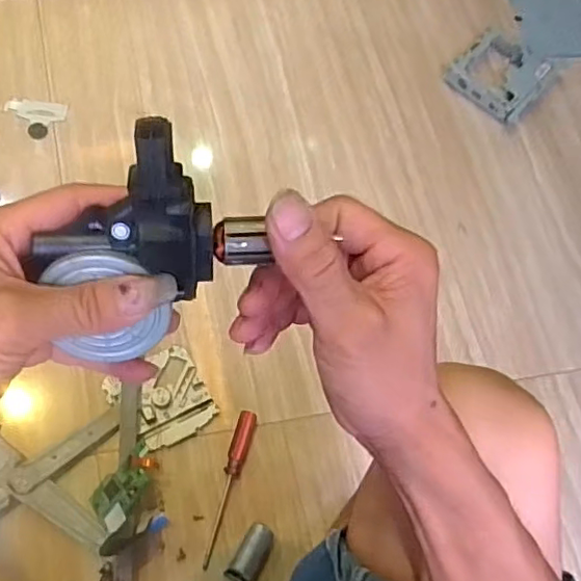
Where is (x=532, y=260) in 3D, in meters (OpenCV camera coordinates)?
(0.340, -0.038, 0.940)

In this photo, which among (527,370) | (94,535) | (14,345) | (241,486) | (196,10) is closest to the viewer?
(14,345)

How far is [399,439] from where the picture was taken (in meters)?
0.289

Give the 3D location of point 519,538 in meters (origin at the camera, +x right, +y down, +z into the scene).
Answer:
(0.107, 0.120, 0.301)

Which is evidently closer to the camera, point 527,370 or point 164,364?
point 164,364

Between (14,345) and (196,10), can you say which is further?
(196,10)

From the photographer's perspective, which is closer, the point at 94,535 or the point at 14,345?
the point at 14,345

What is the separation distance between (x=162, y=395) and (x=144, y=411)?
0.100 feet

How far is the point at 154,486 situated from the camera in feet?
2.331

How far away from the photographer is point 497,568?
30.2cm

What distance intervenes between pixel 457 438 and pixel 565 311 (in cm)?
69.1

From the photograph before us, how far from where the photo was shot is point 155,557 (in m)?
0.682

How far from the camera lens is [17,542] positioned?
65.0cm

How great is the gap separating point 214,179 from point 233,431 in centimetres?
38.2

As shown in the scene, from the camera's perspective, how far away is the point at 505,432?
38.3 centimetres

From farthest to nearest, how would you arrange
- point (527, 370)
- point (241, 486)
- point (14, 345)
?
point (527, 370)
point (241, 486)
point (14, 345)

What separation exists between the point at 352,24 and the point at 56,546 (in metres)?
0.925

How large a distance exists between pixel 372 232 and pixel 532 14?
1.008 m

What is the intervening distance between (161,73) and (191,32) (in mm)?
94

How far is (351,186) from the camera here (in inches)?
37.58

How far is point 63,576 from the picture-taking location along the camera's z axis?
0.643m

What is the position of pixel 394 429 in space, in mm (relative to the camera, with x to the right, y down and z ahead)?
(47, 66, 287)

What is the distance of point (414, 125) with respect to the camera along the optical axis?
1.014 m
